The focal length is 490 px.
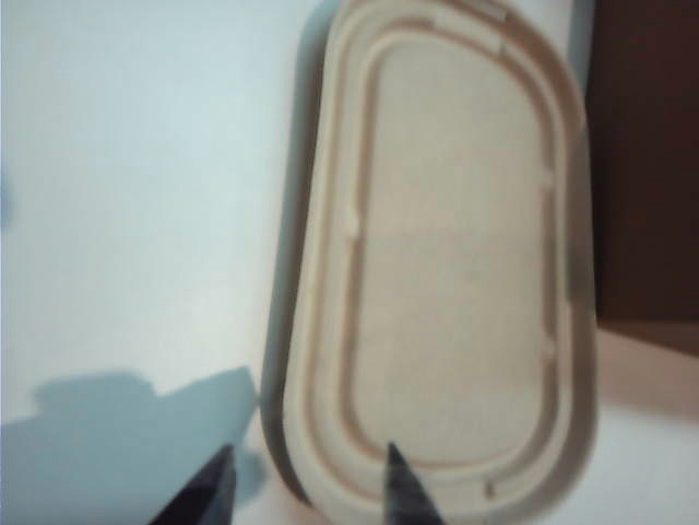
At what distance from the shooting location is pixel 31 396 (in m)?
0.12

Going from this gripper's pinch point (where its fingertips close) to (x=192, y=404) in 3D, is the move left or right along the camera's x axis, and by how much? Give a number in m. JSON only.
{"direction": "left", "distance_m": 0.038}

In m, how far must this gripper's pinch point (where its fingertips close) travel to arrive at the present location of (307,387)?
0.06

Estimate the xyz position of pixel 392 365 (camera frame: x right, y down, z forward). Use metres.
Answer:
(0.011, 0.034, 0.166)

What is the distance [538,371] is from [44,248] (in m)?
0.18

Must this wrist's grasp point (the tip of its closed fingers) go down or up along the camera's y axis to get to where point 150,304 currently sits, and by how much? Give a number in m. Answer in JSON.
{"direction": "up", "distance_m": 0.027}

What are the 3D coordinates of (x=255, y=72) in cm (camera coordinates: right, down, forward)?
(-3.3, -6.0, 15.7)

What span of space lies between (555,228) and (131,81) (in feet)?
0.55

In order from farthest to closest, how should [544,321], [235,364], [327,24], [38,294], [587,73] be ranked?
[587,73], [544,321], [327,24], [235,364], [38,294]

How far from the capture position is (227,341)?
14.7 centimetres

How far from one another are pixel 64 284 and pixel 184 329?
0.03 meters

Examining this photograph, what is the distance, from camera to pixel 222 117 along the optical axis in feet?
0.50

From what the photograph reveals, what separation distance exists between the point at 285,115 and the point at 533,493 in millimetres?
166

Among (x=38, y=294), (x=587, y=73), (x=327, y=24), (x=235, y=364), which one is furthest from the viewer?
(x=587, y=73)

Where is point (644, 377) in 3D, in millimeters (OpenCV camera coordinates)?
(138, 55, 240)

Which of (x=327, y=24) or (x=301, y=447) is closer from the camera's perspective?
(x=301, y=447)

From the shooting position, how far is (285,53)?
0.16 metres

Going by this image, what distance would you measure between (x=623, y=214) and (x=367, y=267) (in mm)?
111

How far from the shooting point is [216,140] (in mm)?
150

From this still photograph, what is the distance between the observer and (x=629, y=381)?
0.23 metres

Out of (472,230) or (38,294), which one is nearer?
(38,294)

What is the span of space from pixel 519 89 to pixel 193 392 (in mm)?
172

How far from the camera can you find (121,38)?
0.14 m

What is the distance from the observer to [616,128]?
21.3 centimetres

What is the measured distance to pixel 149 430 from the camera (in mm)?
136

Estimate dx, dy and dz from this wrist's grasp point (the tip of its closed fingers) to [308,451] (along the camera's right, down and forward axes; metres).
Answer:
(-0.006, 0.018, 0.054)

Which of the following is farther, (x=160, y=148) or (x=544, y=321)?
(x=544, y=321)
